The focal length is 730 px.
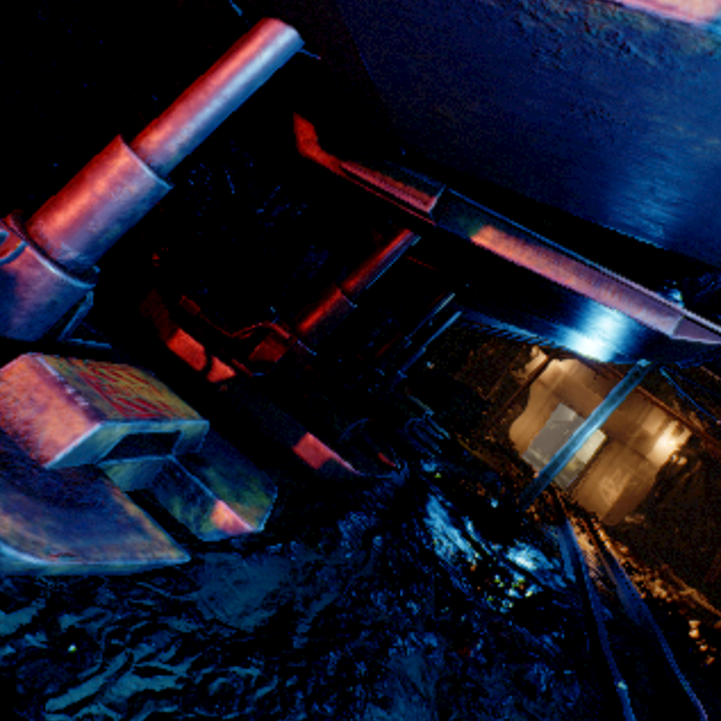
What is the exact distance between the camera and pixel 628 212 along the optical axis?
2.71 meters

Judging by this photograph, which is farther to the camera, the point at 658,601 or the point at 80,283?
the point at 658,601

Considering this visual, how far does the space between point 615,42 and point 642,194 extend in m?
0.97

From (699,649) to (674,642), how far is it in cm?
178

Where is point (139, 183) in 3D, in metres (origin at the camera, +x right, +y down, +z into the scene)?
(-0.76, -0.63, 2.50)

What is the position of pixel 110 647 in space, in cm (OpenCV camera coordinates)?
(-58, 65, 184)

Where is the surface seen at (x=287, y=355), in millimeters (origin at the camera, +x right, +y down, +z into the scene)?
(-522, -71, 5349)

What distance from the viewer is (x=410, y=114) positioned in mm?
2714

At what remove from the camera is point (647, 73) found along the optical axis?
166 centimetres

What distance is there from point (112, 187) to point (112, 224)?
5.2 inches

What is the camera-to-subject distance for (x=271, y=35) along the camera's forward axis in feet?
7.98

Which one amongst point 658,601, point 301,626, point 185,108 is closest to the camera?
point 185,108

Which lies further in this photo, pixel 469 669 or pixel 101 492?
pixel 469 669

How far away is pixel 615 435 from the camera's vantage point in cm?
2291

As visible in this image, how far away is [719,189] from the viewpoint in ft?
7.01

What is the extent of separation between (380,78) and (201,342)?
273 cm

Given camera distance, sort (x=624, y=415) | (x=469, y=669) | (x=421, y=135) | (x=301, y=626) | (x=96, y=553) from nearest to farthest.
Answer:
(x=96, y=553), (x=301, y=626), (x=421, y=135), (x=469, y=669), (x=624, y=415)

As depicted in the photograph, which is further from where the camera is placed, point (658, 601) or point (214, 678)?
point (658, 601)

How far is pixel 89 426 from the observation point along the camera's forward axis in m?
2.13

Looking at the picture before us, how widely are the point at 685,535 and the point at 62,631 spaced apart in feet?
72.2

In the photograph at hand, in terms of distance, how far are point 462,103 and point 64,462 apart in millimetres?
1658

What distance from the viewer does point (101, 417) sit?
7.12 ft

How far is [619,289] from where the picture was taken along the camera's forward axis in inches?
166
